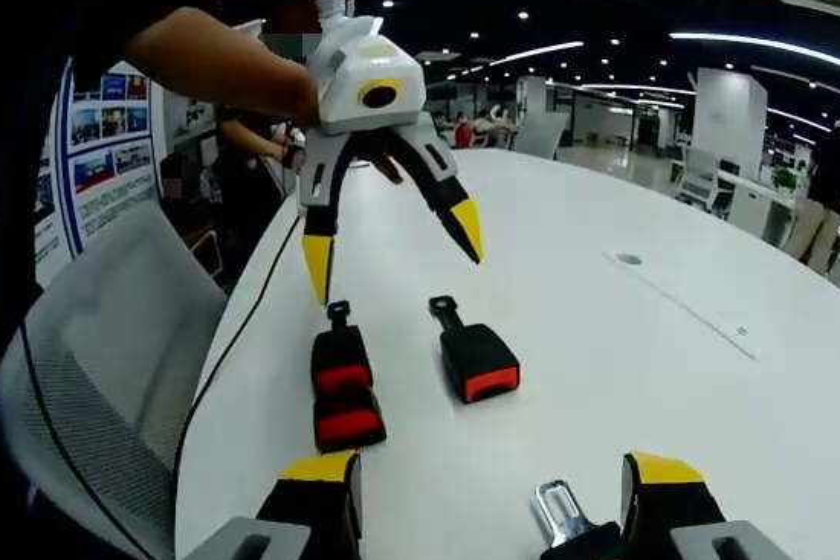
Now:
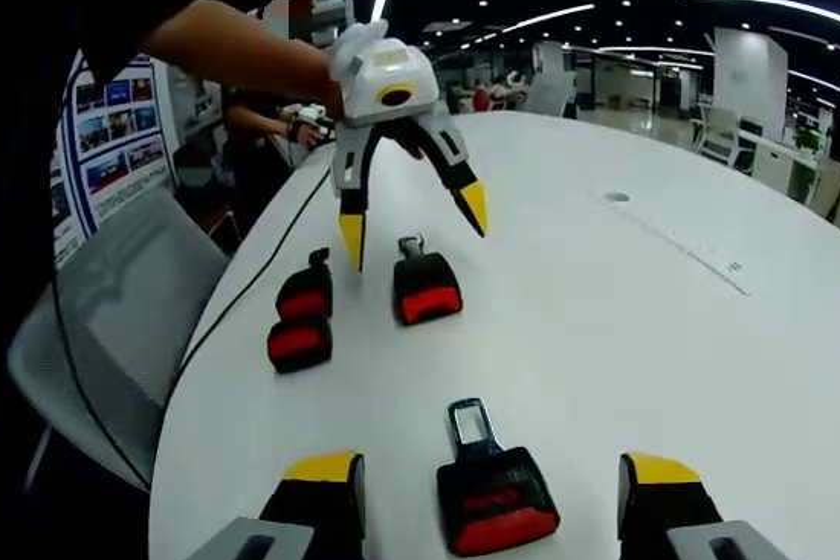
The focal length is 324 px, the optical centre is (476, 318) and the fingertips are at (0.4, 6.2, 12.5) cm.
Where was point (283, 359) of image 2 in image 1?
[332, 441]
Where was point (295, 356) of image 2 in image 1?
[346, 438]
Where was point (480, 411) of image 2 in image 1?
[565, 490]
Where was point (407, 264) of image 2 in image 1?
[453, 336]
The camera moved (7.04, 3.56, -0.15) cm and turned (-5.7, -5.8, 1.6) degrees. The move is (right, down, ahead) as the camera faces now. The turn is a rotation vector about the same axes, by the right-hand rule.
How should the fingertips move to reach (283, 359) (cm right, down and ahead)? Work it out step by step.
In image 1: (332, 441)
Lens distortion: too large to triangulate
Depth by eye ≈ 21.4 cm
Right of the camera ≈ -14.7 cm
Down from the camera ≈ 3.1 cm
Offset = (right, down, depth) - fingertips = (-14.7, 3.1, 21.4) - (0.4, 6.2, 12.5) = (-15.1, -3.1, 8.9) cm
Between the fingers? no
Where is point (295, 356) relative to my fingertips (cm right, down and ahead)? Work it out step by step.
In image 1: (346, 438)
Lens distortion: too large to triangulate
Depth by eye ≈ 21.6 cm
Right of the camera ≈ -13.6 cm
Down from the camera ≈ 2.9 cm
Offset = (right, down, depth) - fingertips = (-13.6, 2.9, 21.6) - (0.4, 6.2, 12.5) = (-14.0, -3.3, 9.1) cm
Between the fingers? no
